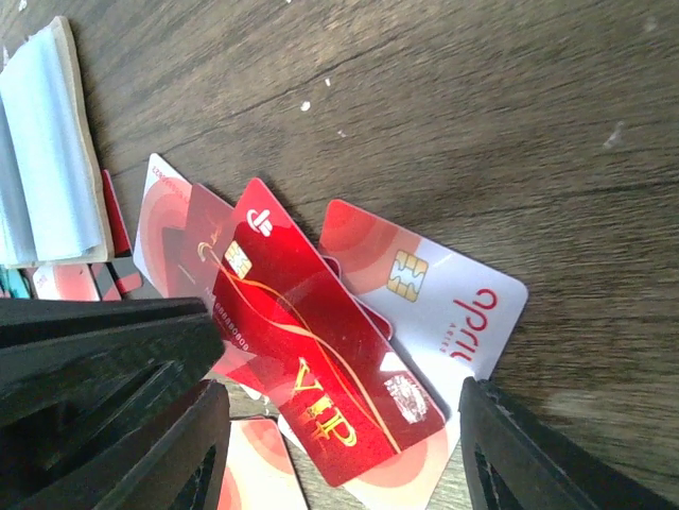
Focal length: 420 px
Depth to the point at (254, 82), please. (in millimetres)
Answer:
119mm
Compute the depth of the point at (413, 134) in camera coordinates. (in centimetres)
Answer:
9.4cm
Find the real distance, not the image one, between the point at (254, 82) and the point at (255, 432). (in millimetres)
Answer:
121mm
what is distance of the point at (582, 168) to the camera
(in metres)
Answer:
0.076m
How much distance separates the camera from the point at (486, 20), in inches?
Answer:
3.1in
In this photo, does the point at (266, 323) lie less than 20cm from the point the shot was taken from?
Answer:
yep
